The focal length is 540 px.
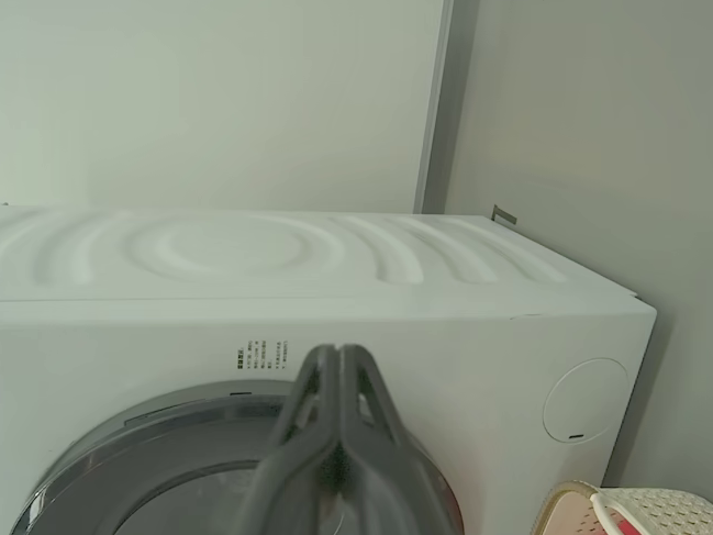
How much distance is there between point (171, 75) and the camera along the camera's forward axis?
0.993m

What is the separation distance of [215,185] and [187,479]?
0.686 meters

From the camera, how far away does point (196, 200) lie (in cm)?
106.2

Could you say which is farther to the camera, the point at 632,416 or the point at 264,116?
the point at 264,116

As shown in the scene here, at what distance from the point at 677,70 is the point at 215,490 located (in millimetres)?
635

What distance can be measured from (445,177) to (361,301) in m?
0.657

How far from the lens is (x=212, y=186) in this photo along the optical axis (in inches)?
41.93

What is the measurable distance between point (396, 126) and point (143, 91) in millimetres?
467

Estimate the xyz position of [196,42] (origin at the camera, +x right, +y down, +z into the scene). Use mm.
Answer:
(-281, -388, 988)

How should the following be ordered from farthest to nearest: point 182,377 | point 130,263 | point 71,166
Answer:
point 71,166, point 130,263, point 182,377

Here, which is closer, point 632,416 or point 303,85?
point 632,416

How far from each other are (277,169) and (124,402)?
0.673 metres

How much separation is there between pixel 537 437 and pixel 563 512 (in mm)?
82

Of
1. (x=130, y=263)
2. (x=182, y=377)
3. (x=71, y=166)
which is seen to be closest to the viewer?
(x=182, y=377)

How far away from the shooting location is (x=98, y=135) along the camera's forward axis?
991 millimetres

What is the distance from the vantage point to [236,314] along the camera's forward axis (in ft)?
1.614

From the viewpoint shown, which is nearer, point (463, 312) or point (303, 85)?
point (463, 312)

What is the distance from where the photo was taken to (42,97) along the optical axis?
952mm

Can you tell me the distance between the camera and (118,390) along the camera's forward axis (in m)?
0.483

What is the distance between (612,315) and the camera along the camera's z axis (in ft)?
1.793

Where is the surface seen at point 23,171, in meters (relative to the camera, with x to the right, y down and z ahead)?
(-0.606, -0.176, 0.974)

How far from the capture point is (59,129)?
3.188ft

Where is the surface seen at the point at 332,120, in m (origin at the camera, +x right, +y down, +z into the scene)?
(-0.048, -0.274, 1.072)
